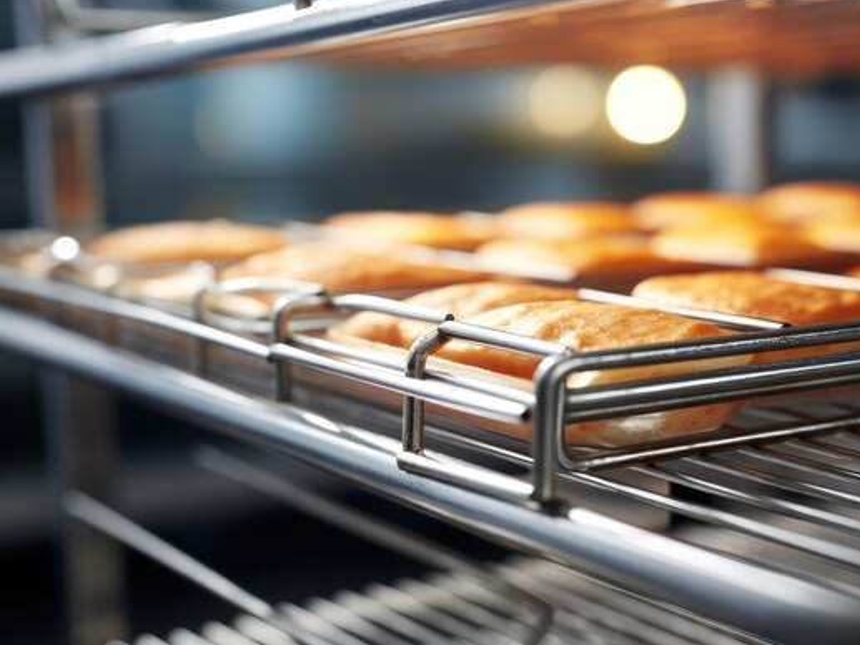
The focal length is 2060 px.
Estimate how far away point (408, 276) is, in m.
0.898
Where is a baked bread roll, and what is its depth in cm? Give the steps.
Position in the image: (594, 338)
Opposite edges: (468, 321), (737, 404)
Size in the image = sqrt((737 - 468)^2 + (404 - 321)^2) = 282 px
Actual size ≈ 10.0 cm
Depth = focal length * actual size / size in the image = 2060 * 10.0 / 282 = 73.0 cm
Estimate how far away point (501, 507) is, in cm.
64.3
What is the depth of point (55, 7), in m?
1.048
